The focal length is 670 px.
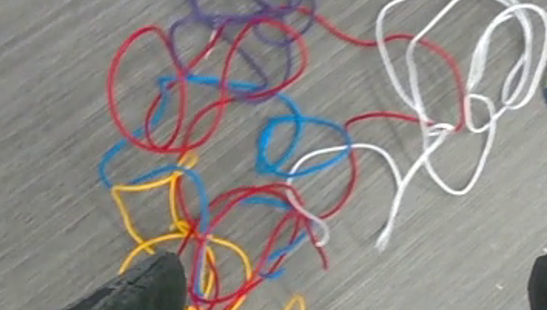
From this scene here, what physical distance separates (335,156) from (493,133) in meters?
0.090

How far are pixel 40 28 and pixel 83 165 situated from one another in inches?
2.75

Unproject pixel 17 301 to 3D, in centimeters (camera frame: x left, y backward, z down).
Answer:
(12.0, -33.7, 7.0)

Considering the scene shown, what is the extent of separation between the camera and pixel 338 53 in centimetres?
35.6

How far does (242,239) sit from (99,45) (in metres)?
0.119

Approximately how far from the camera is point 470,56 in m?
0.361

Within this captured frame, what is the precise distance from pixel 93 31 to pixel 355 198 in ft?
0.509

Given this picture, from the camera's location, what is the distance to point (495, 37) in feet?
1.189

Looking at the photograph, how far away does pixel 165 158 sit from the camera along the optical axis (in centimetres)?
34.6

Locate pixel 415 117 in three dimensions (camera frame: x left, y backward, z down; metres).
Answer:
(-0.077, -0.355, -0.020)

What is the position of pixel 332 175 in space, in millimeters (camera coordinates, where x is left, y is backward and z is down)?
(-32, -351, 11)

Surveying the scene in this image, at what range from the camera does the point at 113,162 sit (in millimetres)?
344

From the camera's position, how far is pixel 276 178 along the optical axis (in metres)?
0.349

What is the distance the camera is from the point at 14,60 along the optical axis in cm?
34.5

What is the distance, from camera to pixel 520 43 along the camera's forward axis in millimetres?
363

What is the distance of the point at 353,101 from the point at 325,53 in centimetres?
2.9

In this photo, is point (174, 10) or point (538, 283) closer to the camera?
point (538, 283)

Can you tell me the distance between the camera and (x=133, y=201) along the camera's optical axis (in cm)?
34.3

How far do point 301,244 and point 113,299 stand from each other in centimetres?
23.8

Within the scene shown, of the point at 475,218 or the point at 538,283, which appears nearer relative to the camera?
the point at 538,283

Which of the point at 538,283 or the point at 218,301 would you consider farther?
the point at 218,301
